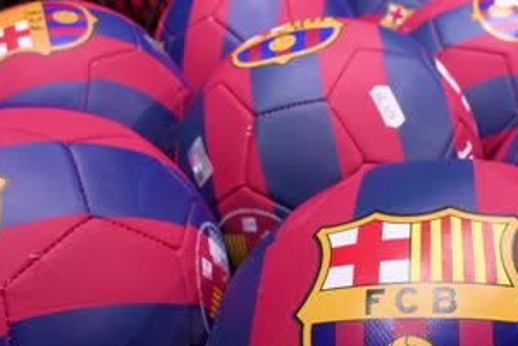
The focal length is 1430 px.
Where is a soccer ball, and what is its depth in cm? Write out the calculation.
Location: (314, 117)
Edges: (179, 162), (448, 73)
Apparent size = sqrt((448 - 179)**2 + (162 - 73)**2) = 283 px
Actual size ~ 20.8 cm
Depth = focal length * actual size / apparent size = 1430 * 20.8 / 283 = 105.1 cm
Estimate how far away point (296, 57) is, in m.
1.066
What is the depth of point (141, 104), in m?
1.165
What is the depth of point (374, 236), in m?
0.810
